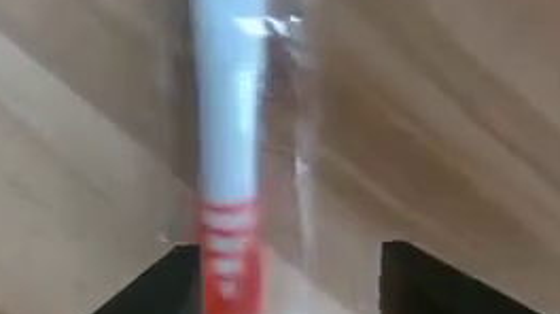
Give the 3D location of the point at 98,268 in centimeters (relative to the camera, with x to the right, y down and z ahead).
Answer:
(-3.6, 2.2, 13.6)

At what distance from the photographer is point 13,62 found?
0.125m

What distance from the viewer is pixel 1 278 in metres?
0.134

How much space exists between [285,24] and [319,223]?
0.040 metres

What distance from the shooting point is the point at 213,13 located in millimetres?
116

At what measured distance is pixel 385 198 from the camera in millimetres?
139

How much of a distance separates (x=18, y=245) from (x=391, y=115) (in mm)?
78

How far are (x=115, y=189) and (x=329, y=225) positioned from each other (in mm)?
43

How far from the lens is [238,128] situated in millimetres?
119

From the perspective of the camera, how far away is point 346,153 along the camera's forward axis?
13.6 cm

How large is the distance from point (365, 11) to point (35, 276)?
0.272 ft

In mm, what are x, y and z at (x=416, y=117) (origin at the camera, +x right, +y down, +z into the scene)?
(26, -8, 136)

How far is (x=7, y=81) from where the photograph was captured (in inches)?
4.95

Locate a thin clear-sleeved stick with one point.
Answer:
(223, 170)

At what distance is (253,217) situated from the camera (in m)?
0.125
